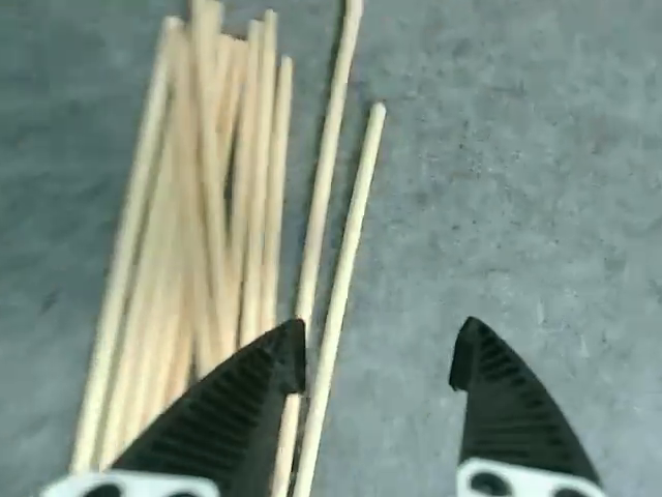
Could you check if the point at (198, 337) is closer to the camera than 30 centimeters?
Yes

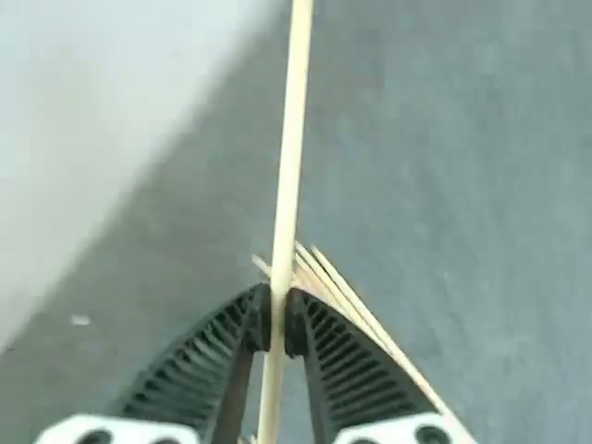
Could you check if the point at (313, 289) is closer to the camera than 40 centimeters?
Yes

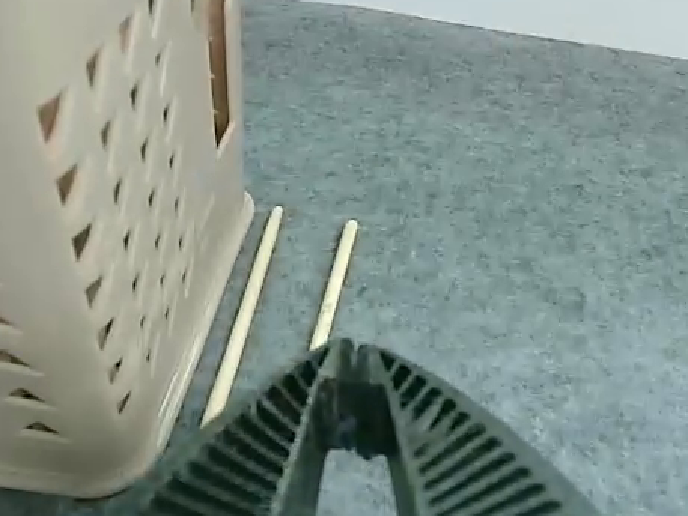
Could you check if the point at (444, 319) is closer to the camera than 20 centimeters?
No

